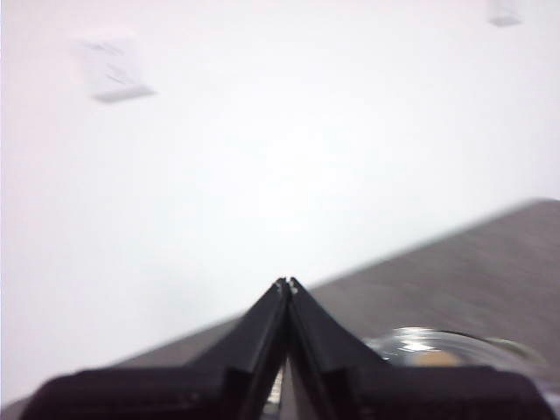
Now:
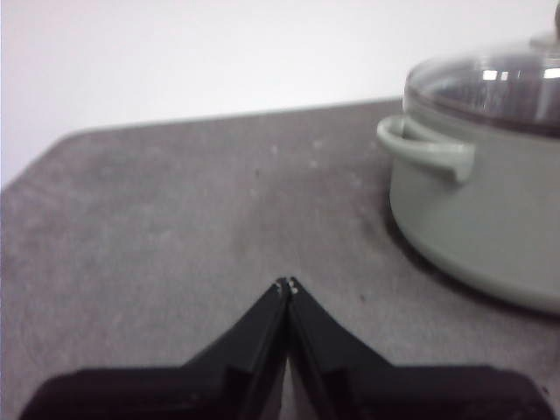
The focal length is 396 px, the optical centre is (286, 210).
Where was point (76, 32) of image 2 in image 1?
out of view
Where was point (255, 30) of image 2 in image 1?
[165, 277]
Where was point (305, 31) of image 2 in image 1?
[211, 266]
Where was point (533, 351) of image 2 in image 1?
out of view
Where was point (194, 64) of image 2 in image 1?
[111, 318]
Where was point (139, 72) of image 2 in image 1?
[56, 341]
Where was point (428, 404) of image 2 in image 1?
on the gripper
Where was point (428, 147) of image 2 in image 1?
out of view
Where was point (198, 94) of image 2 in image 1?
[118, 341]
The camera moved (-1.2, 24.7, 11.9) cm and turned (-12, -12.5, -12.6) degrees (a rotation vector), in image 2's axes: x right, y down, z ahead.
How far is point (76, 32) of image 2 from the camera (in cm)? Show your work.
In image 1: out of view, so can't triangulate
Depth by eye ≈ 67.3 cm
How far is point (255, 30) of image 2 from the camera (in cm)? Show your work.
In image 1: (165, 277)
Lens distortion: small
With the camera's turn undone = (165, 277) rotated by (12, 12.5, 12.6) degrees = (253, 175)
Disparity in y = 175 - 30 = 145 px
Pixels from centre = 175 - 210 = -35 px
Depth = (focal length × move down - pixels from centre × move ahead) / disparity = (396 × 24.7 - (-35) × 11.9) / 145 = (9781.2 - (-416.5)) / 145 = 10197.7 / 145 = 70.3 cm
